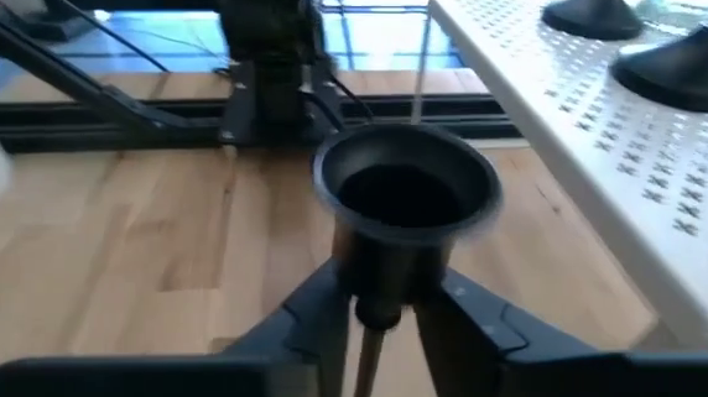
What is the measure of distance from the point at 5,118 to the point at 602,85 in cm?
53.7

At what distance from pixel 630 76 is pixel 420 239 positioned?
0.676ft

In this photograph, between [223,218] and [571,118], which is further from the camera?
[223,218]

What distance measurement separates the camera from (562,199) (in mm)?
374

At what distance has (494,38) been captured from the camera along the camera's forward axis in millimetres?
256

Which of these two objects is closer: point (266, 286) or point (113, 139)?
point (266, 286)

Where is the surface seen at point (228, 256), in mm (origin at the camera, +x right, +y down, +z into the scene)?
(-98, 45, 312)

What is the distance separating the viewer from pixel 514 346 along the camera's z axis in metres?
0.060

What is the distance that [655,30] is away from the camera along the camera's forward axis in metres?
0.274

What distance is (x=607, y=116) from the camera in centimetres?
18.6

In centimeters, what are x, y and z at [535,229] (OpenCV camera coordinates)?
(15.6, 2.7, 34.5)

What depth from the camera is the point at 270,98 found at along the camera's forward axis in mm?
393

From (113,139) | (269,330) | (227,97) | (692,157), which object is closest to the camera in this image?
(269,330)

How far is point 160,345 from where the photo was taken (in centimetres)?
25.5

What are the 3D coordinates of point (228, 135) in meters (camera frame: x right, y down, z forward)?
(-0.124, -0.062, 0.395)

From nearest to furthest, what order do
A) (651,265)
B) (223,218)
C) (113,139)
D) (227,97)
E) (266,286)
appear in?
1. (651,265)
2. (266,286)
3. (223,218)
4. (113,139)
5. (227,97)

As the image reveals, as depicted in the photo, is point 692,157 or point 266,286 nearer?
point 692,157

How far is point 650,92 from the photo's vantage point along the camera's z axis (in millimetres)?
201

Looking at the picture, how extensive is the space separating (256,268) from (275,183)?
0.101 meters

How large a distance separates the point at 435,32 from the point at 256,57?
6.33 inches

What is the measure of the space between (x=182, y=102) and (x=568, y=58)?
0.384 metres

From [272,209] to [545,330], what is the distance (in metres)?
0.306

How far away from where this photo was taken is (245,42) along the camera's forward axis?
346 mm
